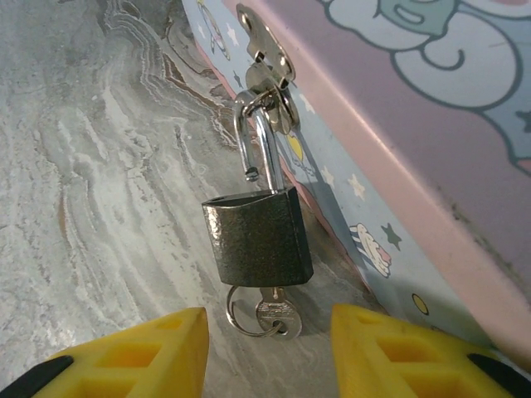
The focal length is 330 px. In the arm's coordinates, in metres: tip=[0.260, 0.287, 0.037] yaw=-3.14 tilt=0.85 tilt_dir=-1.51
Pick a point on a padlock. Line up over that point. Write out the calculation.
Padlock: pixel (257, 236)
Going straight down, the gripper lands at: (273, 324)
Gap right in the image ≈ -0.003 m
Gap up in the image ≈ 0.023 m
Image right, in the arm's axes = (cos(yaw), sin(yaw)) = (cos(-3.14), sin(-3.14)) = (-1.000, -0.002)
Image up, in the arm's axes = (-sin(yaw), cos(yaw)) = (0.002, -1.000)
Move = gap right * image right + gap up * image up = -0.003 * (-1.000, -0.002) + 0.023 * (0.002, -1.000) = (0.003, -0.023) m
New position = tip + move = (0.260, 0.287) + (0.003, -0.023) = (0.263, 0.264) m
Length of the move = sqrt(0.003^2 + (-0.023)^2) = 0.023 m
Lined up before the move (within 0.02 m)? 0.023 >= 0.02, so no
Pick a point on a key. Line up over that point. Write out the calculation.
Key: pixel (278, 313)
Going straight down, the gripper lands at: (273, 324)
Gap right in the image ≈ 0.001 m
Gap up in the image ≈ 0.003 m
Image right, in the arm's axes = (cos(yaw), sin(yaw)) = (cos(-3.14), sin(-3.14)) = (-1.000, -0.002)
Image up, in the arm's axes = (-sin(yaw), cos(yaw)) = (0.002, -1.000)
Move = gap right * image right + gap up * image up = 0.001 * (-1.000, -0.002) + 0.003 * (0.002, -1.000) = (-0.001, -0.003) m
New position = tip + move = (0.260, 0.287) + (-0.001, -0.003) = (0.259, 0.284) m
Length of the move = sqrt((-0.001)^2 + (-0.003)^2) = 0.003 m
Lined up before the move (within 0.02 m)? 0.003 < 0.02, so yes
